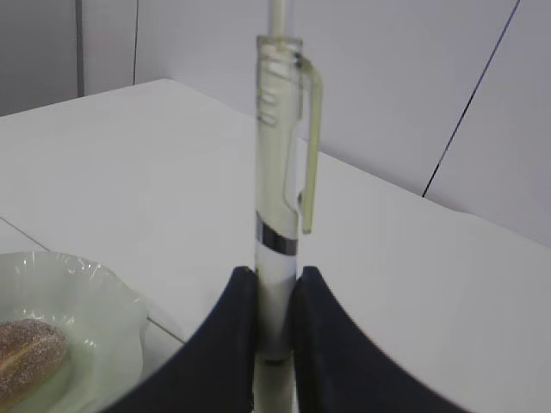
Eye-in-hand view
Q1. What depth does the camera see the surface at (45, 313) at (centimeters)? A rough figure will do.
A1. 44 centimeters.

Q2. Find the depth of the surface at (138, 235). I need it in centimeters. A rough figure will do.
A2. 58 centimeters.

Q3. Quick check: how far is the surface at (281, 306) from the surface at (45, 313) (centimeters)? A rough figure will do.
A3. 42 centimeters.

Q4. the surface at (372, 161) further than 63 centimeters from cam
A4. Yep.

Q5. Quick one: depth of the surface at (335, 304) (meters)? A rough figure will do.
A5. 0.09 meters.

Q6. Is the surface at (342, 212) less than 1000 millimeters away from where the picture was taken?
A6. Yep.

